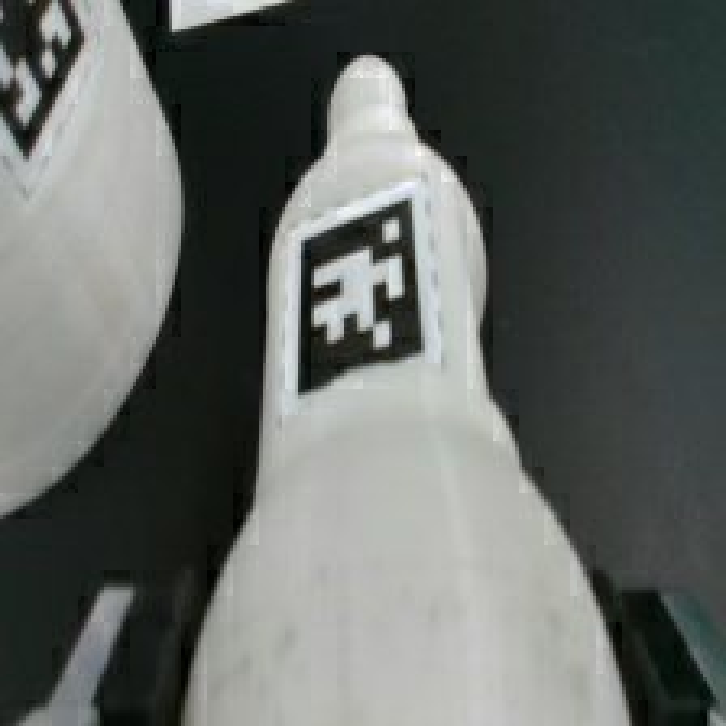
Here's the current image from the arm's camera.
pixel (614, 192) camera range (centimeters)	14.2
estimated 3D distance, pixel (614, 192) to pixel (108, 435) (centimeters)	13.7
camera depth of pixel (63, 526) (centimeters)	11.7
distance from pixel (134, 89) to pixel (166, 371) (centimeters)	3.9
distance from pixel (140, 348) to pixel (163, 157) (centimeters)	3.0
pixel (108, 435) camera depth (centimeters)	12.4
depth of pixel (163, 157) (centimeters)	13.7
